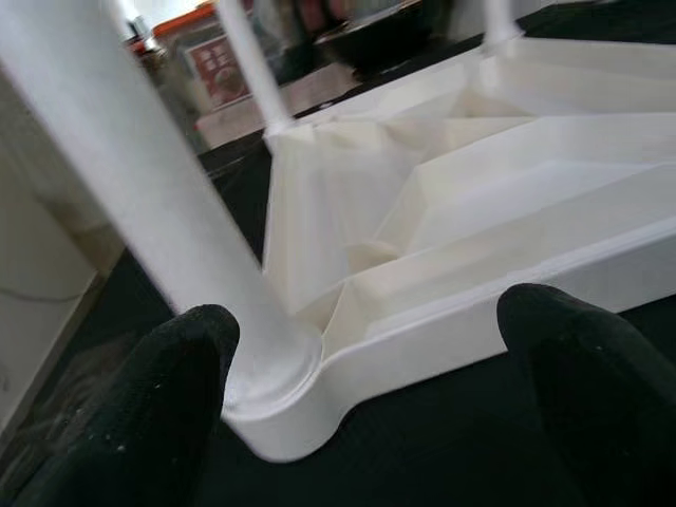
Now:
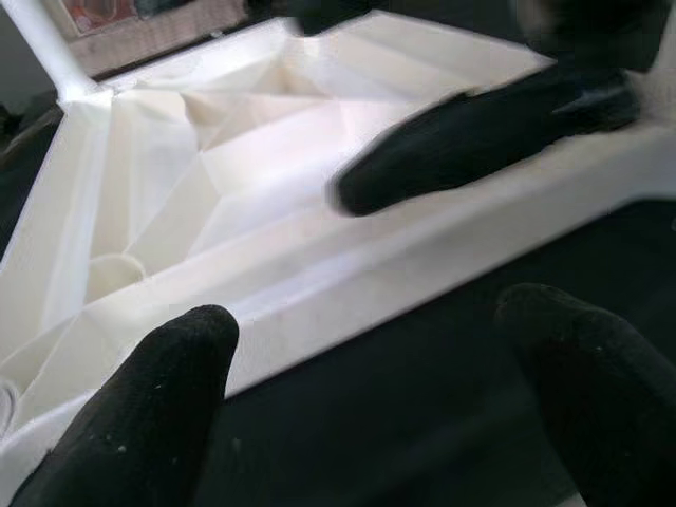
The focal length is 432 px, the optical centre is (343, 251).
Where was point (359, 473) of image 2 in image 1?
out of view
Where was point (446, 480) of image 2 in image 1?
out of view
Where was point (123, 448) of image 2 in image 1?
on the gripper
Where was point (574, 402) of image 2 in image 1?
on the gripper
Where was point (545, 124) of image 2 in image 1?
out of view
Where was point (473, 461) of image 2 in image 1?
out of view
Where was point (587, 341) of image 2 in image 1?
on the gripper
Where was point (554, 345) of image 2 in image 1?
on the gripper
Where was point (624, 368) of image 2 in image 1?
on the gripper
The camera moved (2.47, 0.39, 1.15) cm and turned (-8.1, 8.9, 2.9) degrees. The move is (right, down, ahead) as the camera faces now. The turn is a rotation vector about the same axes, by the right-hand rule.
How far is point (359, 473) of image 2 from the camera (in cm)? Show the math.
Match in image 1: out of view, so can't triangulate
Depth ≈ 12.9 cm
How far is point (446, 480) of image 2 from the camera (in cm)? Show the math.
Match in image 1: out of view, so can't triangulate
Depth ≈ 12.4 cm
